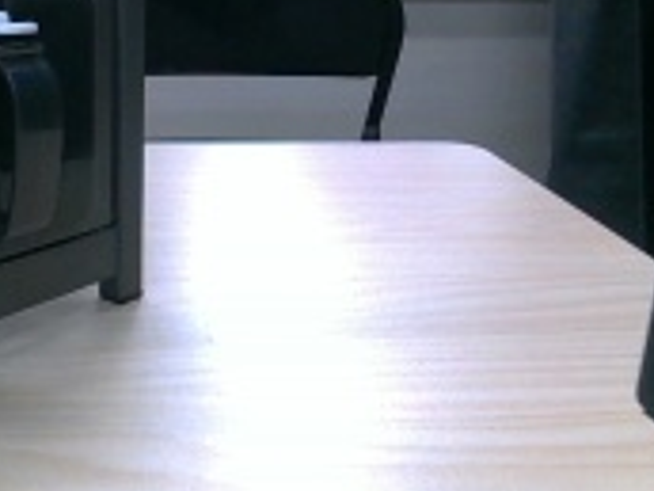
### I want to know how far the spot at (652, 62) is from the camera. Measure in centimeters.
About 139.9 centimeters.

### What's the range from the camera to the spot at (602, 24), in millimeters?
1366 millimeters from the camera.

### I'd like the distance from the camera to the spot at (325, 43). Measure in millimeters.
It's 1092 millimeters away.

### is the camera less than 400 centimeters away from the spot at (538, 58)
yes

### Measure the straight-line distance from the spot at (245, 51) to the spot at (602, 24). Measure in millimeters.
Best guess: 611 millimeters.

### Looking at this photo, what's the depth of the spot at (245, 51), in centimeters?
The spot at (245, 51) sits about 107.7 centimeters away.

